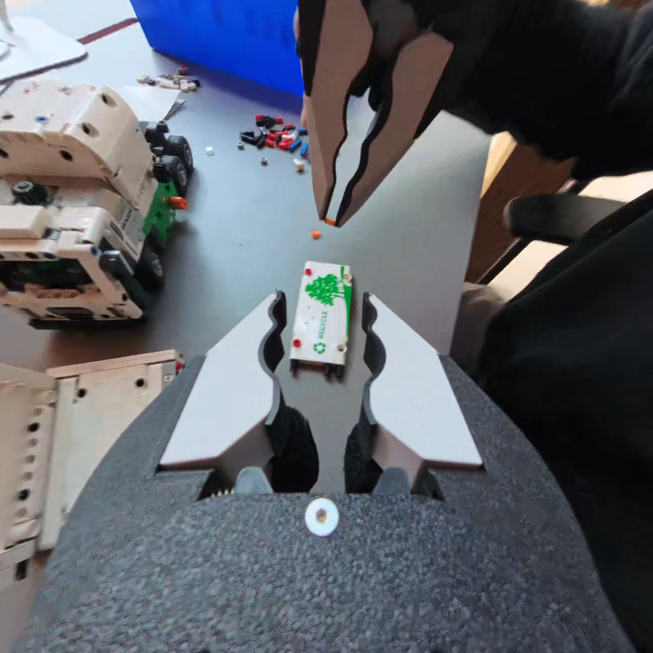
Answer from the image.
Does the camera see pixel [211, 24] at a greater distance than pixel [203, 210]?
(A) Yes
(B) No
A
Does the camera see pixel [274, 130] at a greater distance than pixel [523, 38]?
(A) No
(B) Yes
B
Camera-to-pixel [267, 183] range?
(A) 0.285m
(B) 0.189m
A
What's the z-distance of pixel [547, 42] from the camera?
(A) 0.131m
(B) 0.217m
B
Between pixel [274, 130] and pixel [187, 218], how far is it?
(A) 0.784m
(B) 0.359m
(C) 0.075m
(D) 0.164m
D
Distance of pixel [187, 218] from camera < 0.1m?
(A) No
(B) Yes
A
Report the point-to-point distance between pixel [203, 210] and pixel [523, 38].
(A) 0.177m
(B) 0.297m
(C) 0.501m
B
